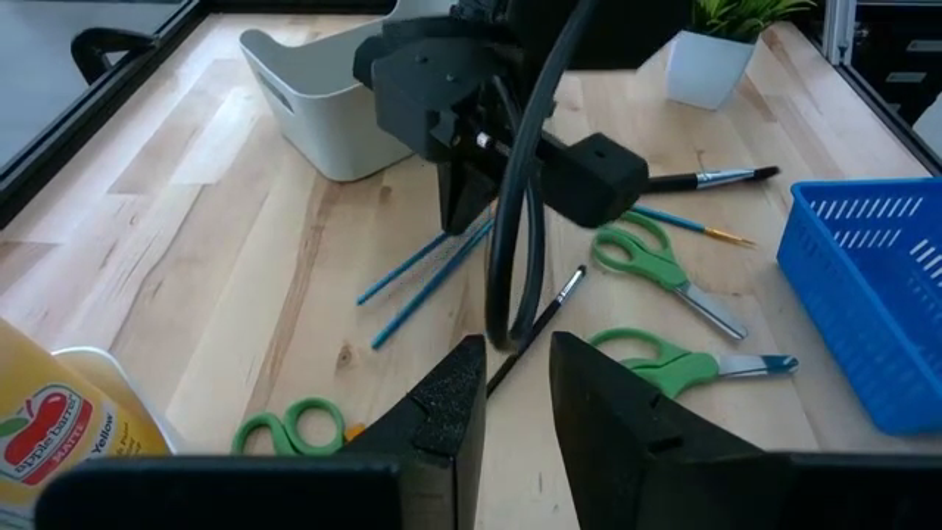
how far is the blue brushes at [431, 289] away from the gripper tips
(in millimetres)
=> My estimate: 207 mm.
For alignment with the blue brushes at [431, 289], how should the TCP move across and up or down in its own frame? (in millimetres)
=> It's 39 mm to the left and 63 mm down in the gripper's frame.
